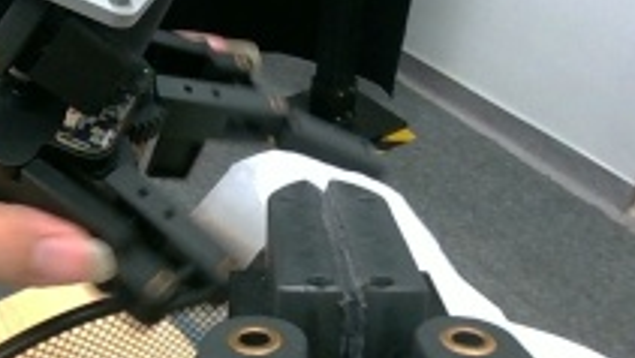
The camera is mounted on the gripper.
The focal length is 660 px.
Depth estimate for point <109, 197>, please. 18.7 centimeters, roughly.
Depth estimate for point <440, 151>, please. 174.9 centimeters, roughly.
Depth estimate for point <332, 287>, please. 8.5 centimeters, roughly.
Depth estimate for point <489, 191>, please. 163.6 centimeters, roughly.
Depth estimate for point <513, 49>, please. 169.2 centimeters, roughly.
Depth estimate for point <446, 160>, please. 172.0 centimeters, roughly.
